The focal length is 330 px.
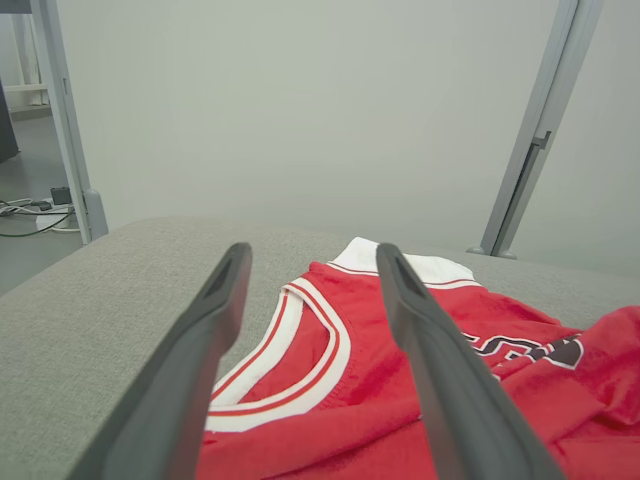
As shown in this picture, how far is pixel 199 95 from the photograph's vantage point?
67.5cm

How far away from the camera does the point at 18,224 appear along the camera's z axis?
1.160 m

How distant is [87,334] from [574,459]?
0.341 m

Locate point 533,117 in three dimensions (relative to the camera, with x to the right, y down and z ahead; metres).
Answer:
(0.395, -0.227, 0.589)

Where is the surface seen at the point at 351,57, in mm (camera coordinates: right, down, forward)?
(59, -339, 595)

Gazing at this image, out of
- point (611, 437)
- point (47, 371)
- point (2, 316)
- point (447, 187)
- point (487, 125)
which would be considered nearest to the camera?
point (611, 437)

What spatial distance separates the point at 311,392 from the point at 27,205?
59.34 inches

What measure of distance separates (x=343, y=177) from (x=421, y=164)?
16.2 cm

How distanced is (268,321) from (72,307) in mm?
178

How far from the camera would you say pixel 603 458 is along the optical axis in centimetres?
17.9

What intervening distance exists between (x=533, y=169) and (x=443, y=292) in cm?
47.5

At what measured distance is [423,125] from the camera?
0.624m

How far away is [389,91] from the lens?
0.608 meters

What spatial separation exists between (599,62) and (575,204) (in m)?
0.262

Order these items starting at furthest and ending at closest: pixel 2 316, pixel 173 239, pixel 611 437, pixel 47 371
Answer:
1. pixel 173 239
2. pixel 2 316
3. pixel 47 371
4. pixel 611 437

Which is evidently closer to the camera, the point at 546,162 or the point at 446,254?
the point at 446,254

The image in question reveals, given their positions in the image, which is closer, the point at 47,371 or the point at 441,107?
the point at 47,371

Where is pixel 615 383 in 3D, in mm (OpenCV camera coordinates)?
(203, 99, 217)

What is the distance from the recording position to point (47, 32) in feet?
2.222

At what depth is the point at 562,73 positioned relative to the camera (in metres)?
0.549

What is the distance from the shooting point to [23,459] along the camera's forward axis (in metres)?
0.178

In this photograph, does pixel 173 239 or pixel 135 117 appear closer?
pixel 173 239

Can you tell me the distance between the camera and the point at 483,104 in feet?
1.935
